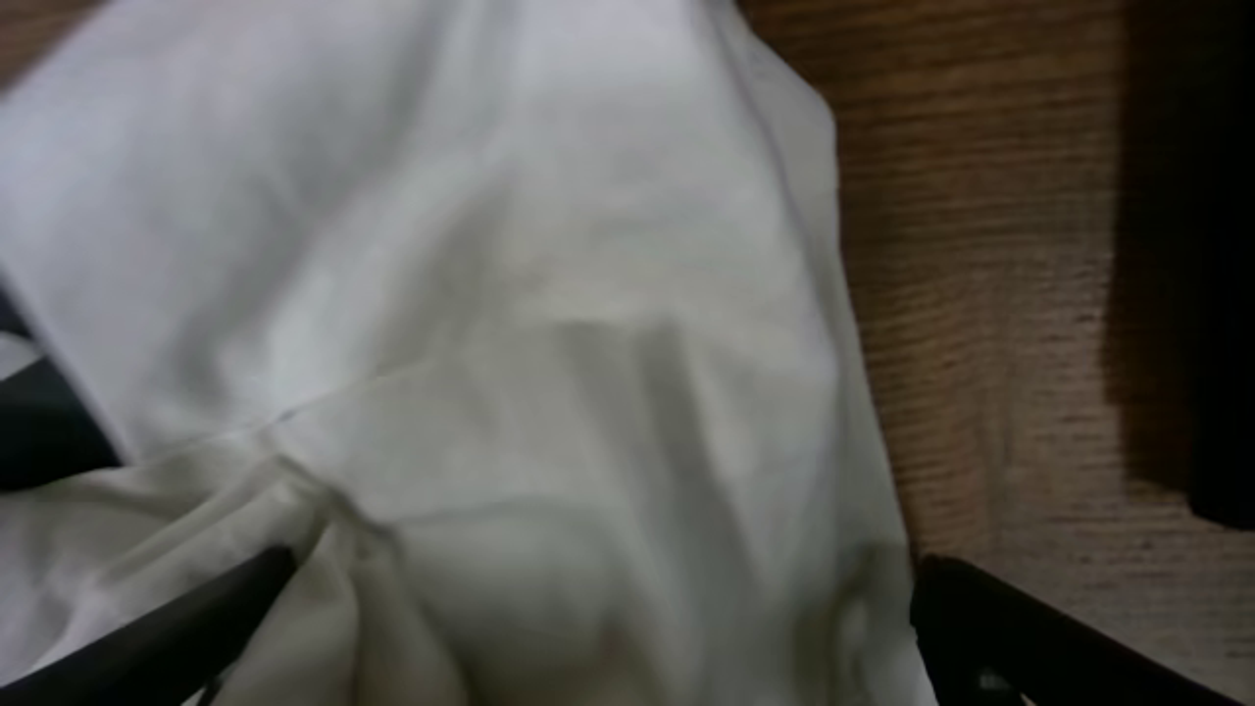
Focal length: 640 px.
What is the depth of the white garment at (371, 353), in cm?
10.0
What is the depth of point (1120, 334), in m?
0.095
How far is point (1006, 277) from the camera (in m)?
0.097
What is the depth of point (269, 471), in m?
0.105
